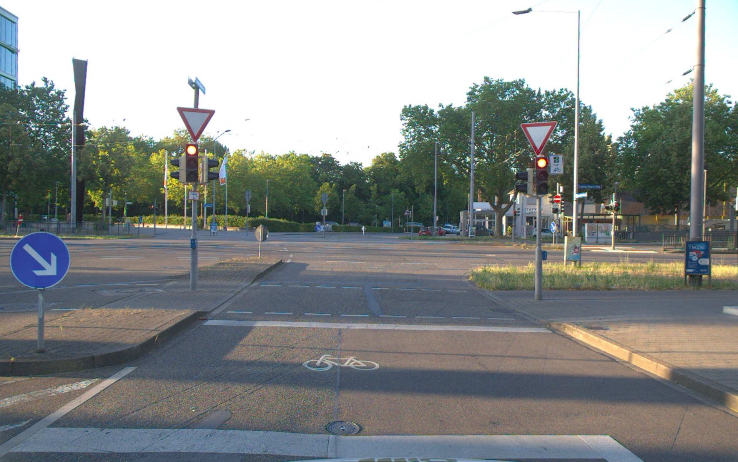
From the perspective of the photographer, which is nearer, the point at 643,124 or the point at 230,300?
the point at 230,300

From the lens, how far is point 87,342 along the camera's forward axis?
726 cm

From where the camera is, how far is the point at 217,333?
8.99 m

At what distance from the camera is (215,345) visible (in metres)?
8.21

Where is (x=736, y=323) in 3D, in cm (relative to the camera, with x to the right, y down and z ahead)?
(577, 147, 991)

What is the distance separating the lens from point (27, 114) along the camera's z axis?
68.2 metres

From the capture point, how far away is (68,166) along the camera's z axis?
59.6 m

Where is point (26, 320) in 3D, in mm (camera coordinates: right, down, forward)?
(-5692, 1446, 10144)

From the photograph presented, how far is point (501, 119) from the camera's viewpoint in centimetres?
6435

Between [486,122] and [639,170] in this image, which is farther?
[639,170]

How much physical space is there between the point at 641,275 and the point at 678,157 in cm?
4568

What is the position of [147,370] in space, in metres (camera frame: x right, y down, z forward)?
(-2.45, 1.46, 6.67)

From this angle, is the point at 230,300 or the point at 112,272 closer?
the point at 230,300

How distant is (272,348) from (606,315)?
251 inches

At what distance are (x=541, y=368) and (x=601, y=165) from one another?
67532 millimetres

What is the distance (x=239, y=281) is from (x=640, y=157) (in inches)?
2439

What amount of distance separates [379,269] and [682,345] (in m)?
14.3

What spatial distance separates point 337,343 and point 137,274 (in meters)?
12.1

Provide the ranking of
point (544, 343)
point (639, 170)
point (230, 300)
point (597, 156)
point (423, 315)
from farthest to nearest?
point (639, 170) → point (597, 156) → point (230, 300) → point (423, 315) → point (544, 343)

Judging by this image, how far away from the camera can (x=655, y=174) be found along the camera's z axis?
6101cm

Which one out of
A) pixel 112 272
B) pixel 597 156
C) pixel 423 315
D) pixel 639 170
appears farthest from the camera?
pixel 639 170

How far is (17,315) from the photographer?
10.6 metres

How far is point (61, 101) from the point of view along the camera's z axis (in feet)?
230
